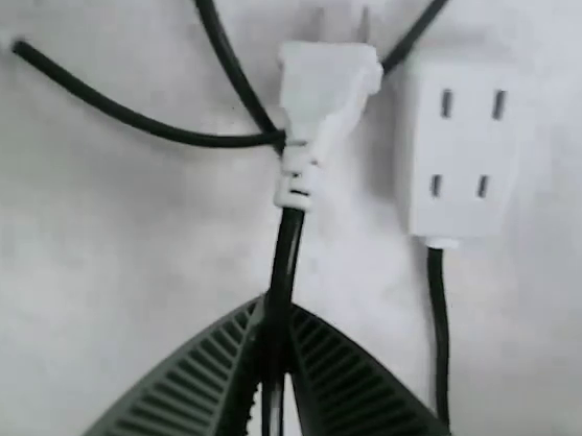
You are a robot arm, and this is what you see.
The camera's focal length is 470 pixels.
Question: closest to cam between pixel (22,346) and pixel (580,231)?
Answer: Pixel (580,231)

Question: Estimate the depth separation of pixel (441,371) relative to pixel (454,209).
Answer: 5.6 centimeters

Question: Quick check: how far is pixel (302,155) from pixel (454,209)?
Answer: 4.7 centimeters

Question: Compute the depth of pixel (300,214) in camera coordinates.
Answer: 11.1 centimeters

